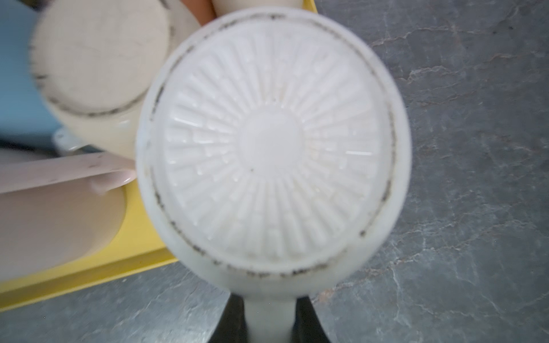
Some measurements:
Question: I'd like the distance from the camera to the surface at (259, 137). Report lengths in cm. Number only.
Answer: 6

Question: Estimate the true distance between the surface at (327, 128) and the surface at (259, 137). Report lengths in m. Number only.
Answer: 0.02

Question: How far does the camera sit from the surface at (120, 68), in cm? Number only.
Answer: 8

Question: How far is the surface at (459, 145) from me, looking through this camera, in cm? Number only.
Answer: 18

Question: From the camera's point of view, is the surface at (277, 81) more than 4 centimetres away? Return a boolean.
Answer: True

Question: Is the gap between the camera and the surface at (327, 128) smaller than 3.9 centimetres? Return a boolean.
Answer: False

